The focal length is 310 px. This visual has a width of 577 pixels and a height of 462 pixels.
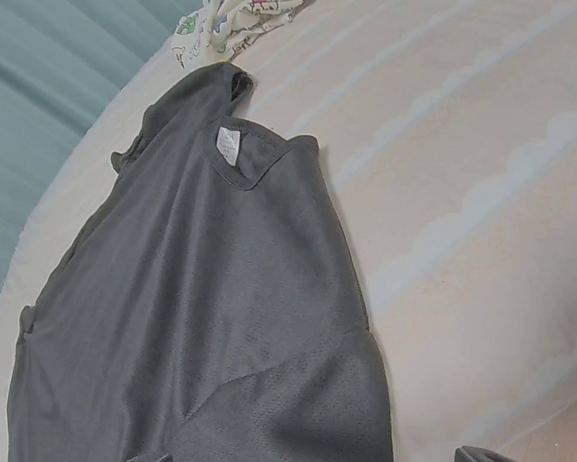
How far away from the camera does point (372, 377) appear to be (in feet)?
0.352

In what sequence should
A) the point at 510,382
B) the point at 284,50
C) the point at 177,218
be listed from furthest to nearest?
1. the point at 284,50
2. the point at 177,218
3. the point at 510,382

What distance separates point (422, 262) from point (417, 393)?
5.5cm

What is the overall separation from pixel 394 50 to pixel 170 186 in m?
0.229

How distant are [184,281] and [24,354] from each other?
1.481 ft

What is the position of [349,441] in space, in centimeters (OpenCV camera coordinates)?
(2.3, 7.9, 9.8)

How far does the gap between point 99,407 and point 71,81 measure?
1.681 m

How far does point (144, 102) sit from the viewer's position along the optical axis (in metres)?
0.640

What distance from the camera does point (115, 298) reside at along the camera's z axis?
0.266 m

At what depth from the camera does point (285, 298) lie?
147 millimetres

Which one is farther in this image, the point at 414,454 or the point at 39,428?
the point at 39,428

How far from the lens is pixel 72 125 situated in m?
1.428

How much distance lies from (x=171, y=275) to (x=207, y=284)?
42 mm

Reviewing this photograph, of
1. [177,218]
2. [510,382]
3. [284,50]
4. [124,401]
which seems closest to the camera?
[510,382]

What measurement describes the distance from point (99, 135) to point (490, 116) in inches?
40.17

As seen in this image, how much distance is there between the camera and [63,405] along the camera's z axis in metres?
0.247

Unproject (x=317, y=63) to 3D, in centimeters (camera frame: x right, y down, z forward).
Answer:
(2.5, -15.6, 27.8)

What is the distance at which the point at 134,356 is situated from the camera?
20.1 cm

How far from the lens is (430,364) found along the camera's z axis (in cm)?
10.4

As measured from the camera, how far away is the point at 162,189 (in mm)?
307

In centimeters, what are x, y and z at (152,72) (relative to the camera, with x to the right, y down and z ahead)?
(-39.2, -47.3, 84.5)

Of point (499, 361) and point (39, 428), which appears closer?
point (499, 361)
